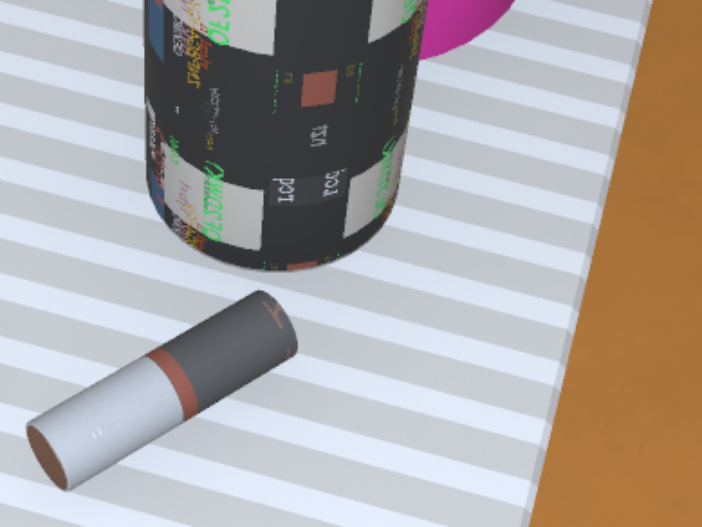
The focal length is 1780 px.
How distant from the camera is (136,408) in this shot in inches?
15.88

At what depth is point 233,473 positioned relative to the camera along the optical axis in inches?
16.32

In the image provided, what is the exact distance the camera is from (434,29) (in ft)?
1.61

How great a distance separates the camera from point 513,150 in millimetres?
483

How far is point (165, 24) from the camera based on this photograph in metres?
0.40

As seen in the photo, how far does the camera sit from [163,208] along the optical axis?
17.67 inches

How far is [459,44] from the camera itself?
504mm

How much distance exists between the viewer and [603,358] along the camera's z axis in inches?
47.26

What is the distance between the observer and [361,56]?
15.40 inches
